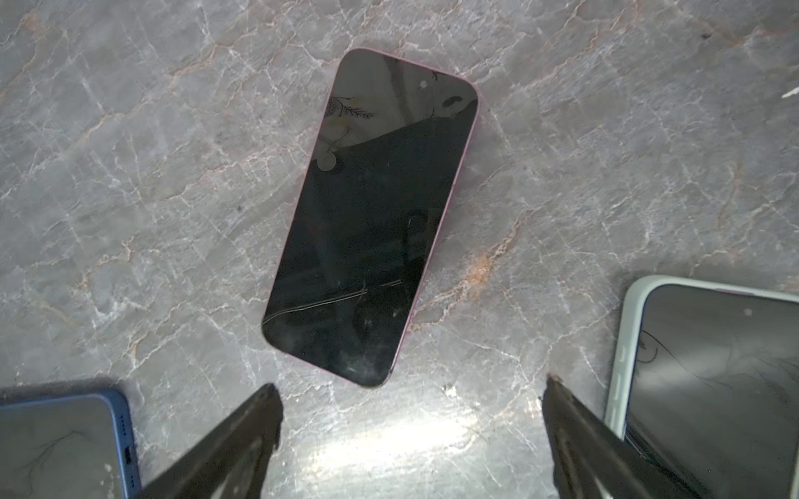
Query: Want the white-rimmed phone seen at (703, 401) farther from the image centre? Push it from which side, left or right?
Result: left
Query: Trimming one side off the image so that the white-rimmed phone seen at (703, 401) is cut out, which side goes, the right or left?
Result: right
